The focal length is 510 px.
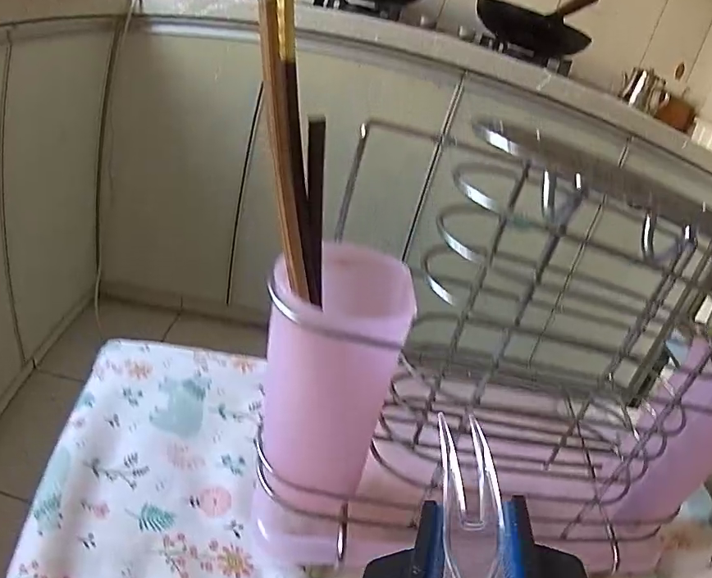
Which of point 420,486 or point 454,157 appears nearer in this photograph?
point 420,486

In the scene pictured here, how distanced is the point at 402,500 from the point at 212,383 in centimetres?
17.3

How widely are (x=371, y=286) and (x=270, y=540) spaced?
140mm

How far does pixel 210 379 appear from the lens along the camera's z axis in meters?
0.363

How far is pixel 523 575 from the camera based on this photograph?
0.247 ft

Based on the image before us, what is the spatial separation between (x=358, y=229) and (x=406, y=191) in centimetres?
13.4

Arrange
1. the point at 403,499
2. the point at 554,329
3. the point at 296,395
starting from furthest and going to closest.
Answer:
the point at 554,329 → the point at 403,499 → the point at 296,395

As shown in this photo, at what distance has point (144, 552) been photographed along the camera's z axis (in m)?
0.234

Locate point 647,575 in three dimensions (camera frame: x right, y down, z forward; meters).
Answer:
(0.201, 0.200, 0.269)

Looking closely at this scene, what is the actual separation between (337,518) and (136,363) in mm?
207

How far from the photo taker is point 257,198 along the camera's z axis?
1.091 metres

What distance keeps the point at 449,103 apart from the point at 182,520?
0.918m

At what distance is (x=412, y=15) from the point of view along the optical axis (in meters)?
1.361

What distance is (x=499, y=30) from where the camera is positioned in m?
1.110

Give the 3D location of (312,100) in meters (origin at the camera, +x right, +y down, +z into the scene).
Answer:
(-0.104, -0.387, 0.988)

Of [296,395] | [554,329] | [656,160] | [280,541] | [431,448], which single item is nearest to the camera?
[296,395]

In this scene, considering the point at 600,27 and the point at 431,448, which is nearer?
the point at 431,448

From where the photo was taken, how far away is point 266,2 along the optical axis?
0.555 ft

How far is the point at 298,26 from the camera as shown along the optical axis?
91.1 centimetres

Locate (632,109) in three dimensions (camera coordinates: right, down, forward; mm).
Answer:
(556, -414, 920)

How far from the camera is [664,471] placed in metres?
0.232

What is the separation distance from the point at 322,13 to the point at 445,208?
49.7 centimetres

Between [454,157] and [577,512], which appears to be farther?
[454,157]
